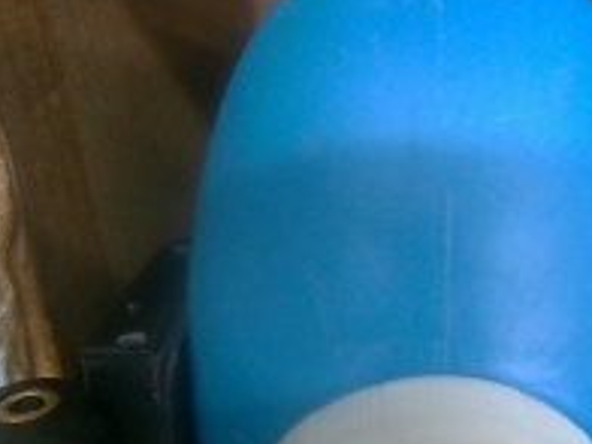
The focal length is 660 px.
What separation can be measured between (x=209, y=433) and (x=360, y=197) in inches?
1.33

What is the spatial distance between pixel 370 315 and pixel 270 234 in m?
0.014

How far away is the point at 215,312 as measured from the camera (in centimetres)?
7.6

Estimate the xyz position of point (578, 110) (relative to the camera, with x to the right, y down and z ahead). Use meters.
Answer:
(0.031, -0.012, 0.070)

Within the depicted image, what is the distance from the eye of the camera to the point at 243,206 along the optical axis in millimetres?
74

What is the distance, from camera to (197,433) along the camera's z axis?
0.081 metres

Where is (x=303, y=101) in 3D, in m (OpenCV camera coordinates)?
(0.001, -0.013, 0.072)

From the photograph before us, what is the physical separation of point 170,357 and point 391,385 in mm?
26

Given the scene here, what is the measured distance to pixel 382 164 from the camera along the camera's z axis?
69 millimetres

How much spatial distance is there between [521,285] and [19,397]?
0.180ft

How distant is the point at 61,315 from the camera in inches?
3.28

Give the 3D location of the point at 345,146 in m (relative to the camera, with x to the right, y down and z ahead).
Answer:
(0.005, -0.008, 0.070)

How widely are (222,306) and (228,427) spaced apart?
1.4 cm

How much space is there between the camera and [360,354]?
6.8cm

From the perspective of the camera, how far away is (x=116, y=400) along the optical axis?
2.87 inches

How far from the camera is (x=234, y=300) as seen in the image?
7.5 cm

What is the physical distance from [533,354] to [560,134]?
0.078 ft

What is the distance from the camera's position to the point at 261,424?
2.87 inches
